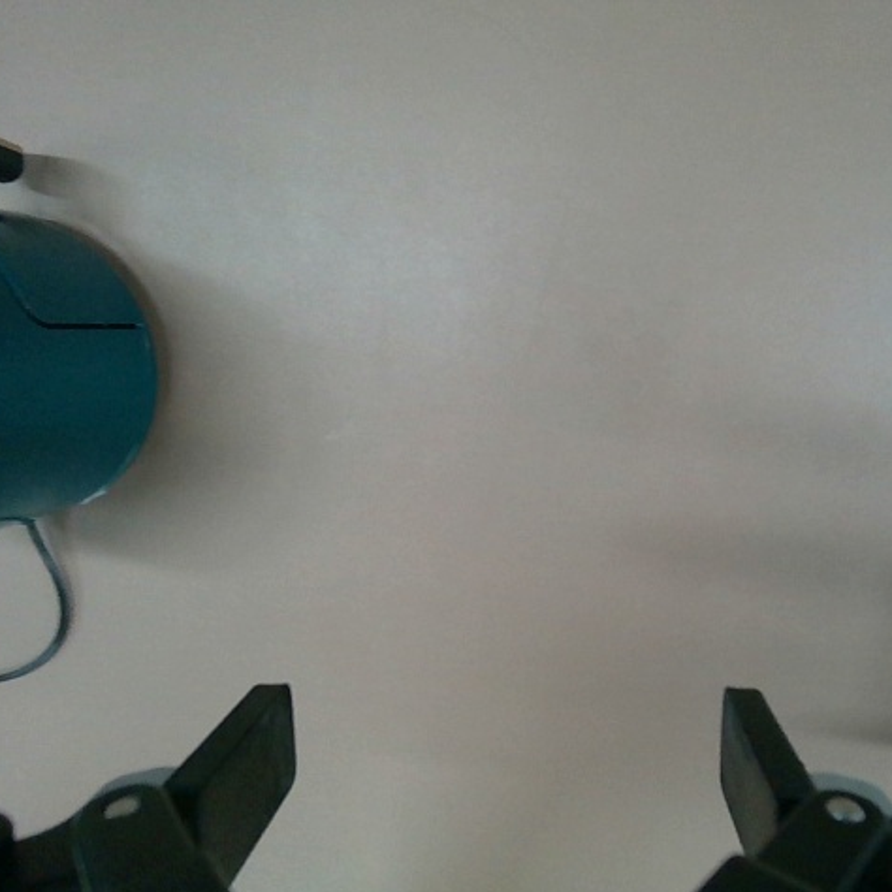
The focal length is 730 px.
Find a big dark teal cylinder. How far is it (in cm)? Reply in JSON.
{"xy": [51, 375], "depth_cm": 45.4}
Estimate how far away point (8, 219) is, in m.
0.492
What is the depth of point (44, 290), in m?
0.462
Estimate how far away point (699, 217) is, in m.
0.535
